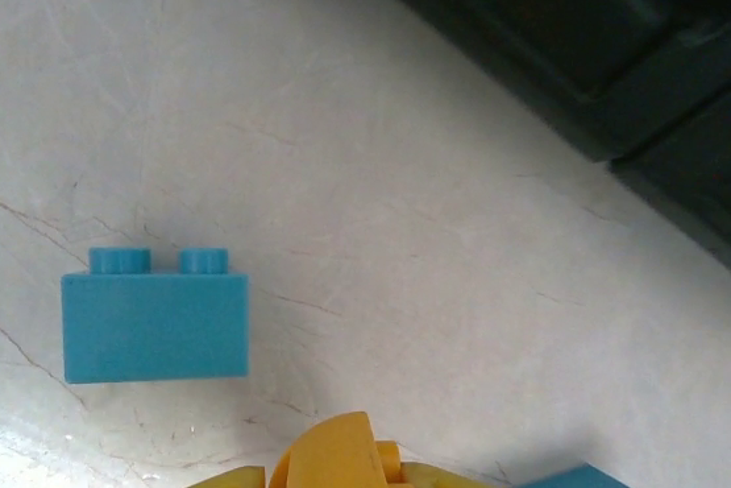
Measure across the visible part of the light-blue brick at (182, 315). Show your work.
True size ≈ 3.1 cm
Endpoints: (62, 315), (248, 315)
Size in pixels = 248 - 62 = 186 px
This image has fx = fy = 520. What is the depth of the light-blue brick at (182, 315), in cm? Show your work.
Distance = focal length · true size / size in pixels = 520 · 3.1 / 186 = 8.7 cm
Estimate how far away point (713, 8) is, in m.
0.091
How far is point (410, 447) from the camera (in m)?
0.139
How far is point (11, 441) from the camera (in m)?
0.116
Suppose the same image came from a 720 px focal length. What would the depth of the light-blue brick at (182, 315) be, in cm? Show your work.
Distance = focal length · true size / size in pixels = 720 · 3.1 / 186 = 12.0 cm
